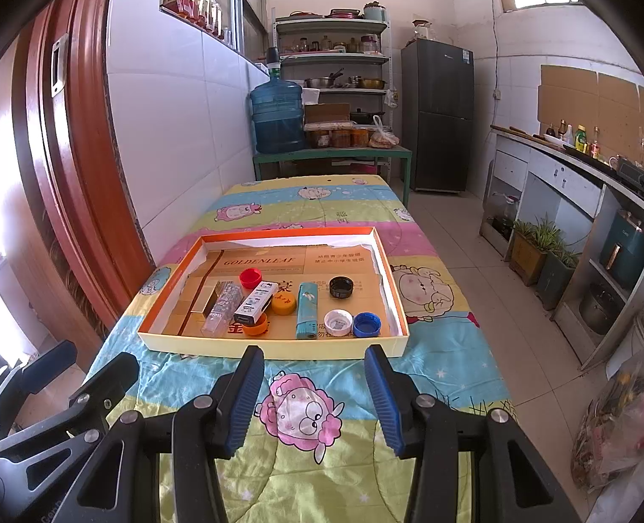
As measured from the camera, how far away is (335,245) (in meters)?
0.42

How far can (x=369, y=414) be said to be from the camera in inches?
7.65

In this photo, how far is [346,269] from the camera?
369mm

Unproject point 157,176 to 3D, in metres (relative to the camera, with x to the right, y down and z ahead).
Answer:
(-0.325, -0.178, 0.422)

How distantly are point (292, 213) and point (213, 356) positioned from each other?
1.220ft

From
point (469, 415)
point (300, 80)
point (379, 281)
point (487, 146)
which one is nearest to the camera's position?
point (469, 415)

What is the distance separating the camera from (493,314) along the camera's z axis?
956 millimetres

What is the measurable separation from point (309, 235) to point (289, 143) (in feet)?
3.26

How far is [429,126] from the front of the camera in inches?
74.66

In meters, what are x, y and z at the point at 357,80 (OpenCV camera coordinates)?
(0.323, -1.659, 1.924)

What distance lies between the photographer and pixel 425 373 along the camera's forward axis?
8.85 inches

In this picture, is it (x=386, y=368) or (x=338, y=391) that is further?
(x=338, y=391)

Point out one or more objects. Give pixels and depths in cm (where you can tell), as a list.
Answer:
- black cap (341, 287): 32.2 cm
- shallow cardboard tray (272, 348): 23.4 cm
- kitchen counter (573, 166)
- blue cap (366, 325): 27.5 cm
- white cap (338, 323): 28.1 cm
- teal lighter (307, 310): 28.7 cm

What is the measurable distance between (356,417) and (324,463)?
0.05 meters

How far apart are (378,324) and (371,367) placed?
0.17 m

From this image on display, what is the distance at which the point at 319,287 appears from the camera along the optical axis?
334 millimetres

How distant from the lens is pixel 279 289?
334mm

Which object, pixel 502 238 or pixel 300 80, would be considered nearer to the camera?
pixel 502 238
